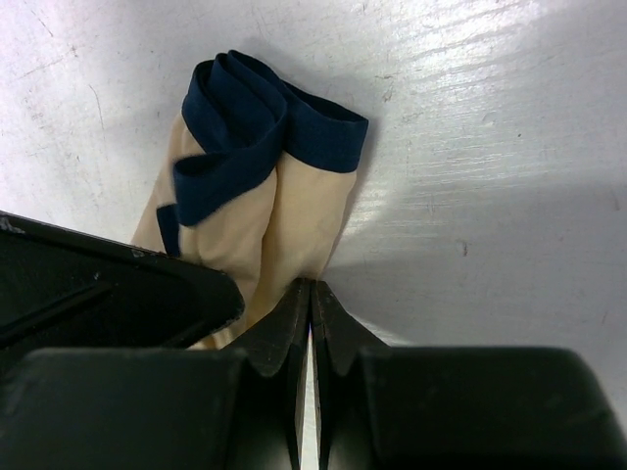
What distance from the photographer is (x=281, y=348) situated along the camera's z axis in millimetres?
81

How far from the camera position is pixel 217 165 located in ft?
0.36

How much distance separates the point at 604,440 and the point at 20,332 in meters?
0.10

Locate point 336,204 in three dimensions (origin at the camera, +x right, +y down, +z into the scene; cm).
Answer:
(0.8, -1.0, 12.6)

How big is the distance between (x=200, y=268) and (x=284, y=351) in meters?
0.04

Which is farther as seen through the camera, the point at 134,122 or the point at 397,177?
the point at 134,122

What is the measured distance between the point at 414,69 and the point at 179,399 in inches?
4.06

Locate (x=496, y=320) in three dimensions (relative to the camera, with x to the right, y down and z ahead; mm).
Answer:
(58, 27, 119)

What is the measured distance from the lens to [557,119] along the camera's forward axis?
9.4cm

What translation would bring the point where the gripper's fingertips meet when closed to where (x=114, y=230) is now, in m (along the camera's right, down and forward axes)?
(-0.104, -0.020, 0.059)

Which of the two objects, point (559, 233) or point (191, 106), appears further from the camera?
point (191, 106)

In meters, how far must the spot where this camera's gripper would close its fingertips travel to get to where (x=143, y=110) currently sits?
0.10

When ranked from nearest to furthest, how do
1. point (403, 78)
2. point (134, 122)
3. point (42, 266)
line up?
point (42, 266), point (403, 78), point (134, 122)

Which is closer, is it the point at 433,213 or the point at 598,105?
the point at 598,105

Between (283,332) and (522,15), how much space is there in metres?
0.09

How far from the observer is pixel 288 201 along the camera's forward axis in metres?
0.13

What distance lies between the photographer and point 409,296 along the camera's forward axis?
13.2 cm

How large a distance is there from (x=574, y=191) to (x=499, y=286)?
0.111ft

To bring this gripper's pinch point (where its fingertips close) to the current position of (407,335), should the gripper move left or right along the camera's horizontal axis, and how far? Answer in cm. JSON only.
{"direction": "right", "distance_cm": 3.7}

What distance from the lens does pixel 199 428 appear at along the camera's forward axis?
1.19 inches

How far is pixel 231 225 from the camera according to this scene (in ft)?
0.40

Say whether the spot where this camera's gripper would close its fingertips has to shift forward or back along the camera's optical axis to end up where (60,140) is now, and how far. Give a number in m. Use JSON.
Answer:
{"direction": "forward", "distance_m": 0.055}

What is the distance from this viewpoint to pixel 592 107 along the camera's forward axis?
9.0 centimetres

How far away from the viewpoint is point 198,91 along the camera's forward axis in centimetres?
12.7

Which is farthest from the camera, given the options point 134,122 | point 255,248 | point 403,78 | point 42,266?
point 134,122

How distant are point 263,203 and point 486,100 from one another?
0.232ft

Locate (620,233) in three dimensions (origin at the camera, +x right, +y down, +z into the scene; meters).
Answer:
(0.077, 0.000, 0.095)
